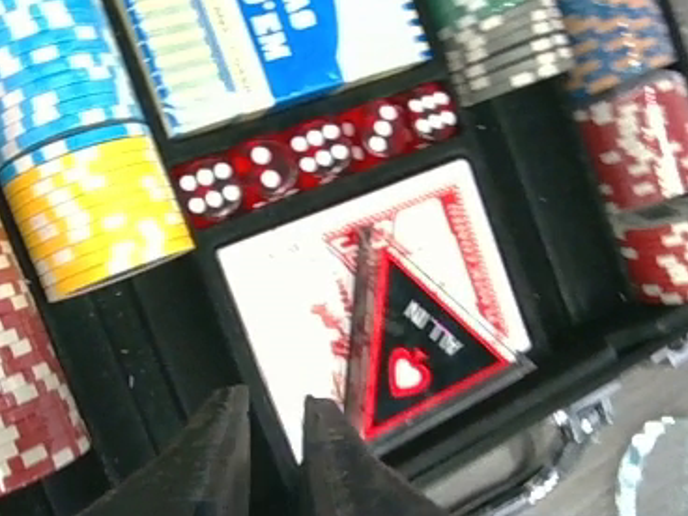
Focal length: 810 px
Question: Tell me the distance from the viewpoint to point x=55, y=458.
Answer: 6.9 inches

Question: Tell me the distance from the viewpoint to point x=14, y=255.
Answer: 7.4 inches

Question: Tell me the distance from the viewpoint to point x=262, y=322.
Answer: 8.9 inches

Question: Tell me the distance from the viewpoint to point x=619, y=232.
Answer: 11.4 inches

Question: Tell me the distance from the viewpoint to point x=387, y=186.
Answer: 9.9 inches

